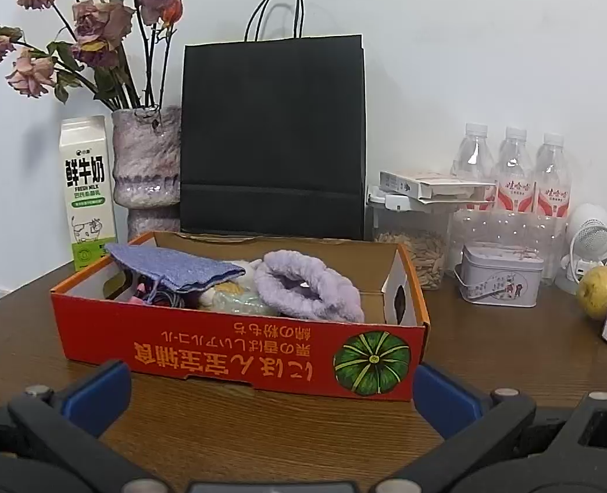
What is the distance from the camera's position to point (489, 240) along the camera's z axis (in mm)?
583

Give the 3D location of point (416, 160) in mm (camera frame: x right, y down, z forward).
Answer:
(172, -131, 632)

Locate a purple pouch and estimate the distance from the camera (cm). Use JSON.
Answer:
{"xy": [174, 268], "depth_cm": 41.9}

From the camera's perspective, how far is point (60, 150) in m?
0.548

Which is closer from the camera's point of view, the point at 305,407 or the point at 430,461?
the point at 430,461

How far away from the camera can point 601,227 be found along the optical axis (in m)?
0.515

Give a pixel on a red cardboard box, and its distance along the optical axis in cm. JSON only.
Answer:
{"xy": [238, 355], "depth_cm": 33.5}

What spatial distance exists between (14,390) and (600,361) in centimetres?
58.4

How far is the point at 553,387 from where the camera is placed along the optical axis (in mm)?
340

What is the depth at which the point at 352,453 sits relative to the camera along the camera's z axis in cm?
27.6

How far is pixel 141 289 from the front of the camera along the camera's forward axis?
42.3cm

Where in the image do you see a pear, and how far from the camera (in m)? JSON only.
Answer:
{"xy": [601, 291], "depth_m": 0.441}

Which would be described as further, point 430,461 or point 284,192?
point 284,192

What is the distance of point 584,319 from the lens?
47.1cm

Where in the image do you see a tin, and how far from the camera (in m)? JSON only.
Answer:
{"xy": [496, 277], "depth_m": 0.510}

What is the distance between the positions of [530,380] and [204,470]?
0.978ft

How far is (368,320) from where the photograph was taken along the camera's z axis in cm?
48.5

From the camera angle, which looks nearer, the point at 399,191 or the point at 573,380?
the point at 573,380

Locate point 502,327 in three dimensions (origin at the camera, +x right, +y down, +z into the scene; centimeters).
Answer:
(23.2, 9.2, 45.9)

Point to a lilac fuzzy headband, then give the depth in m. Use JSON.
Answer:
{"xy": [307, 288], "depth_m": 0.366}

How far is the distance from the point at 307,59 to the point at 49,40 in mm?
571

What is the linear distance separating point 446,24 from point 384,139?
0.209 m
